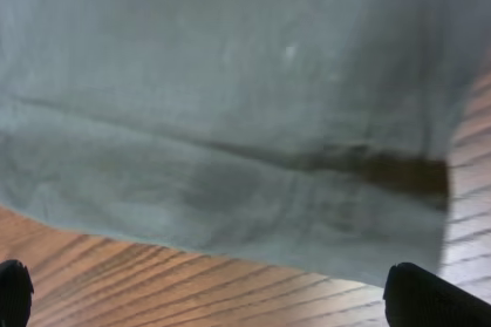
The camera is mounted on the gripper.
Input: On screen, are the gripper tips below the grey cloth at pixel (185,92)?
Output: Yes
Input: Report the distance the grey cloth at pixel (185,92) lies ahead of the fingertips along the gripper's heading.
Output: Roughly 11.0cm
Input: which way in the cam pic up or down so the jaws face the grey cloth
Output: Up
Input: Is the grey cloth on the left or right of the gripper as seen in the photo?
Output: Left
